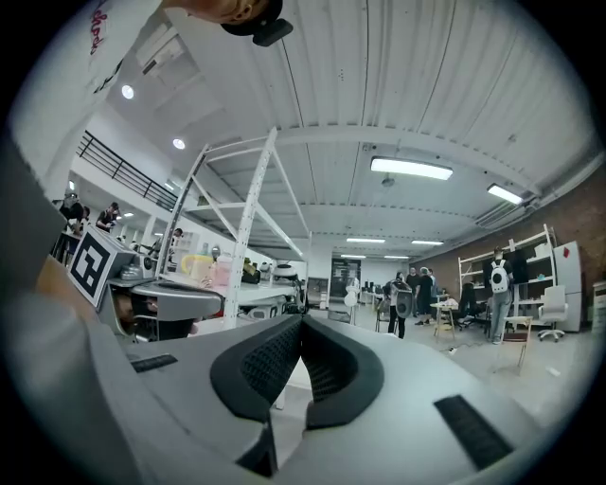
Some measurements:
Query: What distance is the spot at (336, 206) from the camera at? I need it in feet.
Result: around 10.3ft
Query: What distance is the spot at (266, 219) from the camera at? I need it in feet.
Result: around 2.5ft
Query: Give me the direct distance from the spot at (321, 147) to the spot at (270, 223). I need it in feet.
Result: around 5.1ft
Query: Please compare the spot at (321, 147) and the spot at (417, 221) and say which is nearer to the camera.
Result: the spot at (321, 147)
Query: depth of the spot at (270, 223)
I need it in feet.
Result: around 2.7ft
